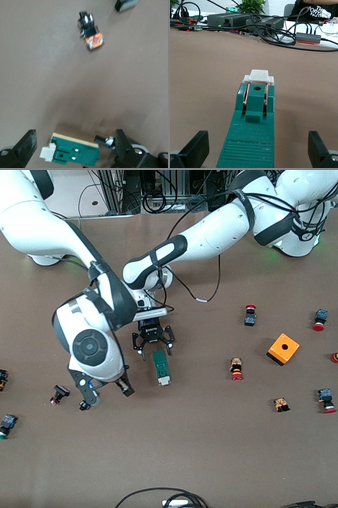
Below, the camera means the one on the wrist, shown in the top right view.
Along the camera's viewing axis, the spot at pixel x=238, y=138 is 15 cm out.
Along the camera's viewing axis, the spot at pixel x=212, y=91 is 29 cm out.
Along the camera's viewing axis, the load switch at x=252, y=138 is 16 cm out.
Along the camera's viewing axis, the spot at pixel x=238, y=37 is 62 cm out.
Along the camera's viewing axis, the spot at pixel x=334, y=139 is 19 cm out.
